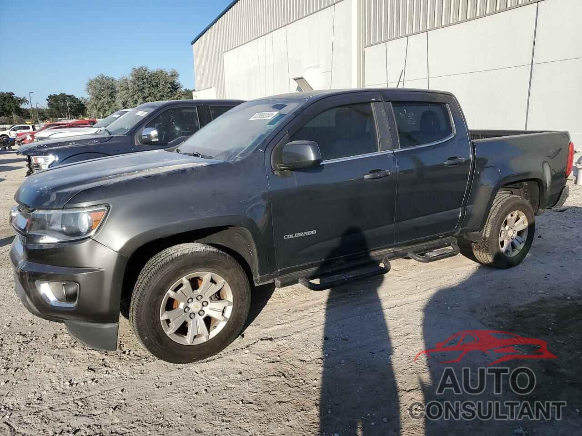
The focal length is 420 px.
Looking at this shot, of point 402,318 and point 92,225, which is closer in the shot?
point 92,225

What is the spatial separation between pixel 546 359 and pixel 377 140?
2128 millimetres

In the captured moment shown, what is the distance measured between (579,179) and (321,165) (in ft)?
28.6

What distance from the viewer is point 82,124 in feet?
75.2

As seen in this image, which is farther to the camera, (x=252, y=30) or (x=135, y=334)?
(x=252, y=30)

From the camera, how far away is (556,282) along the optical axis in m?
4.32

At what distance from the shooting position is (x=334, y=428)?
237cm

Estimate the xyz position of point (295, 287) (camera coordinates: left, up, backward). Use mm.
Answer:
(-46, -740, -4402)

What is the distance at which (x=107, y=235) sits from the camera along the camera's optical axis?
2.58 metres

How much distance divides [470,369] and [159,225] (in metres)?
2.34

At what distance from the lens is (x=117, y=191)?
8.73 ft

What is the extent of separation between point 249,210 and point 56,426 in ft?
5.80

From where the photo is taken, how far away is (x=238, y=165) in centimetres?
304

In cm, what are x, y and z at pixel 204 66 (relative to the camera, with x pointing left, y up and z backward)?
(756, 1331, -3644)

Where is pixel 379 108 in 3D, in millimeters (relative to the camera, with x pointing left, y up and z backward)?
(-800, 993, -3756)

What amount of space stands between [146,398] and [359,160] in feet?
7.89

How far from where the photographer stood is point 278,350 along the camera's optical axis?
10.4 ft

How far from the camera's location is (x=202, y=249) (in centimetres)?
290

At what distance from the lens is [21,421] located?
2469 millimetres

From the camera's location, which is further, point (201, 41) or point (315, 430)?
point (201, 41)

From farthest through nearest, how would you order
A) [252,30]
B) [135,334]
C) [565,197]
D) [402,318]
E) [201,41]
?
[201,41] → [252,30] → [565,197] → [402,318] → [135,334]

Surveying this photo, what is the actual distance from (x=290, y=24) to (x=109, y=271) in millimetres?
21913

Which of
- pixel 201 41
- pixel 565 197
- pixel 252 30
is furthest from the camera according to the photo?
pixel 201 41
